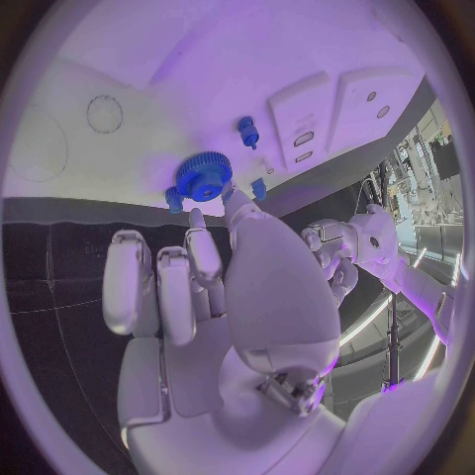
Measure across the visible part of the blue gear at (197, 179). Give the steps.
Real size: about 5.6 cm
Endpoints: (178, 189), (230, 163)
Apparent size = sqrt((230 - 178)^2 + (189 - 163)^2) = 58 px
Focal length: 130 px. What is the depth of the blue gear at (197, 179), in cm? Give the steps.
Depth = focal length * real size / apparent size = 130 * 5.6 / 58 = 12.6 cm
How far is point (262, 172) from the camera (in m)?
0.183
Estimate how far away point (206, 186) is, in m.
0.125
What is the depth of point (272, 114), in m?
0.088
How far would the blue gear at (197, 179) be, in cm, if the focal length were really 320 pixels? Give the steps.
Depth = focal length * real size / apparent size = 320 * 5.6 / 58 = 30.9 cm
